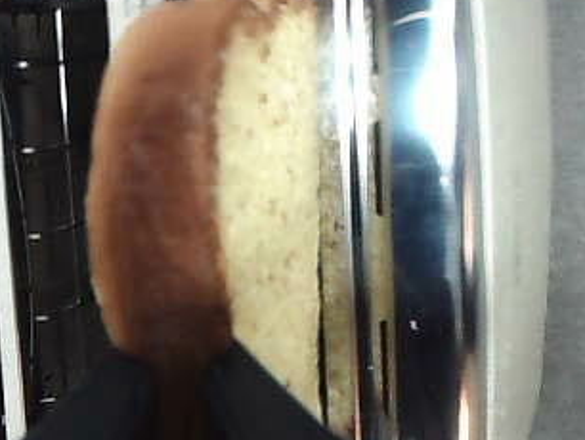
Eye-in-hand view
the spot at (167,307) distance to camera: 109 mm
more remote of the spot at (25,349) and the spot at (530,291): The spot at (530,291)
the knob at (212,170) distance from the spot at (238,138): No knob in this image
measured depth of the bread at (222,171): 114 mm
